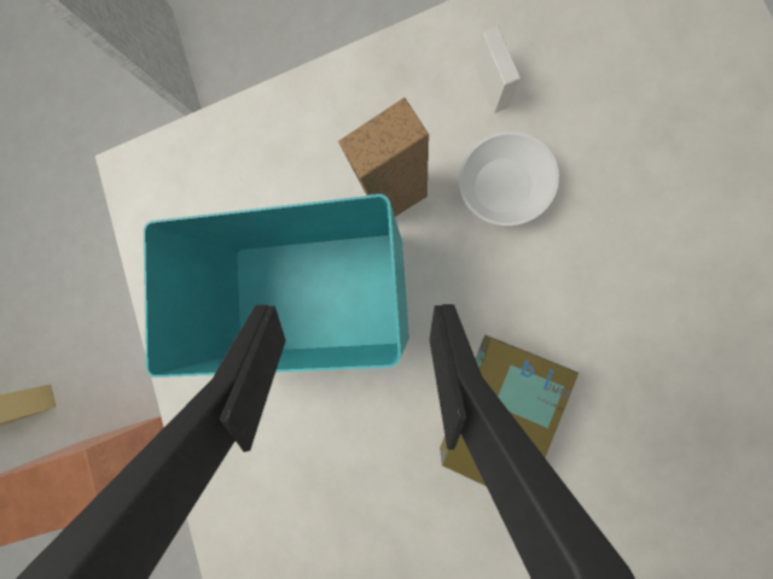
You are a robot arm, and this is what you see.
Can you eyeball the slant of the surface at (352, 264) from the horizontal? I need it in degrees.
0
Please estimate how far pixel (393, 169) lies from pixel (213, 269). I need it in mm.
192
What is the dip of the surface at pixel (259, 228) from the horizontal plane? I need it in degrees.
90
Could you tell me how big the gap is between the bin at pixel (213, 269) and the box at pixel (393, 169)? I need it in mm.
10
